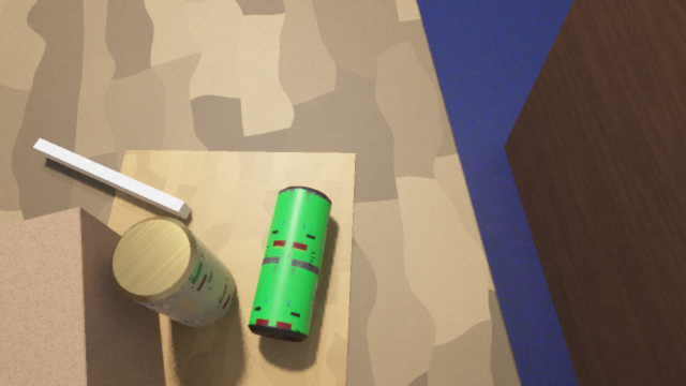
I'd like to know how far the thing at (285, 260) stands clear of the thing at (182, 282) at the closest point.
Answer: About 2.6cm
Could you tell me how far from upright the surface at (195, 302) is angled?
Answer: About 0 degrees
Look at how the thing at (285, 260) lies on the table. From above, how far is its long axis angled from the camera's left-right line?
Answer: About 81 degrees
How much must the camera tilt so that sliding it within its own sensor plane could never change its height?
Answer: About 24 degrees
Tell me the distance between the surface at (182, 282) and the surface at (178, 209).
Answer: About 14.6cm
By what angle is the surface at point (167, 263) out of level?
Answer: About 0 degrees
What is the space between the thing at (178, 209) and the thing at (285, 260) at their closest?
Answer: About 9.3cm
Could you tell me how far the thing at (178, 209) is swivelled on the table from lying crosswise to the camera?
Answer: About 25 degrees
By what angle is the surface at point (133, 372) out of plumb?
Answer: About 0 degrees
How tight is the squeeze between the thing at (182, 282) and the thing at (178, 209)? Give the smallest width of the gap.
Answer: About 4.6cm
